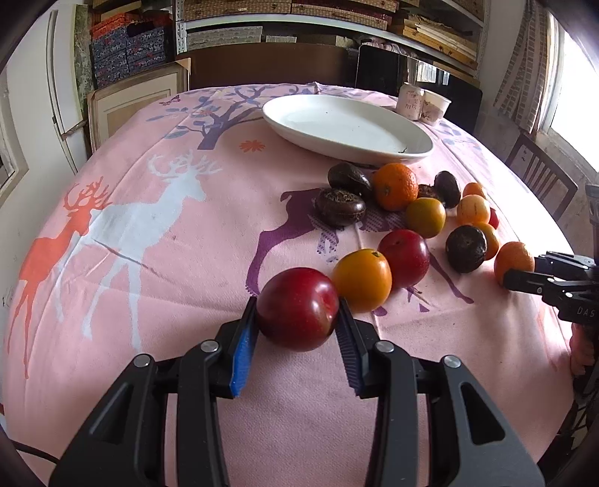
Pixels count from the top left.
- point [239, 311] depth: 13.3 centimeters
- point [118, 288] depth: 12.8 centimeters
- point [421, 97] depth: 40.0 centimeters
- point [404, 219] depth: 20.0 centimeters
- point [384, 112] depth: 35.1 centimeters
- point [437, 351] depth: 11.8 centimeters
